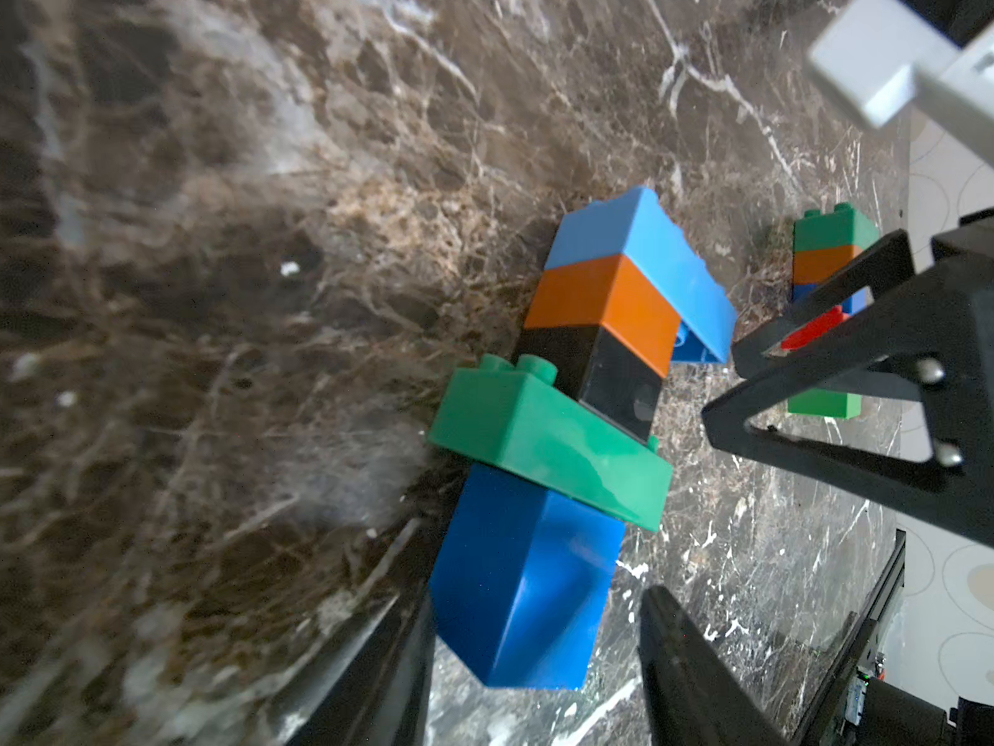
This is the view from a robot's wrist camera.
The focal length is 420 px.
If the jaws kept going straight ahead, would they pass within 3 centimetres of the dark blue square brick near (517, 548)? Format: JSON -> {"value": true}
